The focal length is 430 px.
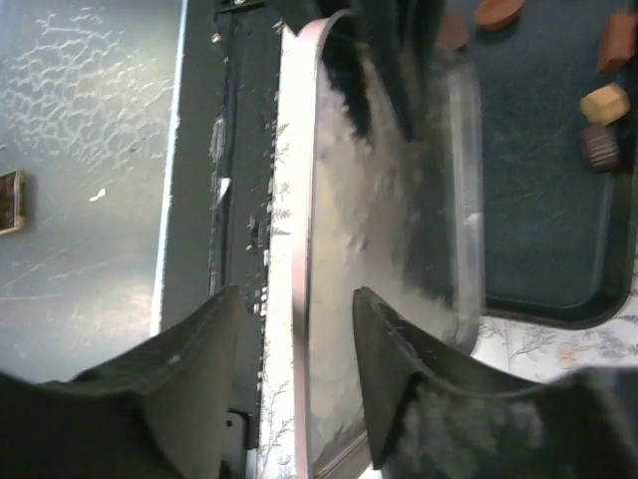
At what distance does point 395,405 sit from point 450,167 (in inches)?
6.61

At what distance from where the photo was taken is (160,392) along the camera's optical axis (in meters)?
0.073

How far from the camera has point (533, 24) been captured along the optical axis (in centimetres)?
36.5

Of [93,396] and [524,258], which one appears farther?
[524,258]

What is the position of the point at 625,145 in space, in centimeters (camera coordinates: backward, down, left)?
(-31.8, -6.7, -21.9)

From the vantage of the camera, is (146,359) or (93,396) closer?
(93,396)

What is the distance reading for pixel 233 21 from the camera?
464 mm

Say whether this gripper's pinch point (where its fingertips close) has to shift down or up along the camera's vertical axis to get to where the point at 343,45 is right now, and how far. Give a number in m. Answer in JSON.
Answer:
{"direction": "up", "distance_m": 0.088}

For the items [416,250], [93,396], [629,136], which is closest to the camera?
[93,396]

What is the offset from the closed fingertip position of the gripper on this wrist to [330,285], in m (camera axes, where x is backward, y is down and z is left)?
(-0.004, -0.004, -0.012)

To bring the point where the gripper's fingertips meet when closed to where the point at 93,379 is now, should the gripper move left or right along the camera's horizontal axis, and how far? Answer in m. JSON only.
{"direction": "left", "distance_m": 0.029}

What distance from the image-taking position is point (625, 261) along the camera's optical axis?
29.9 centimetres

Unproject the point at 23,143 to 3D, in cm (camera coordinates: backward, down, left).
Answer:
(-55.0, -12.8, 39.2)

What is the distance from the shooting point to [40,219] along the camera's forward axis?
517 mm

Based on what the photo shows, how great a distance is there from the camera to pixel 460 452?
2.40 inches

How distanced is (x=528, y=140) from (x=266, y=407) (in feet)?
1.048

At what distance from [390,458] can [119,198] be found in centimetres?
46.0

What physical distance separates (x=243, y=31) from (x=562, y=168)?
1.109 ft

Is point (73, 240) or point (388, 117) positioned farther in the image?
point (73, 240)

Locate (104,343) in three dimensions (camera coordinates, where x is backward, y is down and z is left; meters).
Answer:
(-0.457, 0.114, 0.235)

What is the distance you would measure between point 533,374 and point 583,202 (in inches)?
5.32

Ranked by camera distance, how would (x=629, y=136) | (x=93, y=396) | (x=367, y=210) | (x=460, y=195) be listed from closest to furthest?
(x=93, y=396) → (x=367, y=210) → (x=460, y=195) → (x=629, y=136)

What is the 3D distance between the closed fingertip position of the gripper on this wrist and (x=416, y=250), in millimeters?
83

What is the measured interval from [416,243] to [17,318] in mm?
523

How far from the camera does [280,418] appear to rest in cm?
38.4

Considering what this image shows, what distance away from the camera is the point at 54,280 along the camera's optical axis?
1.625ft

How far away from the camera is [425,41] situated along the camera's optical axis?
0.567 ft
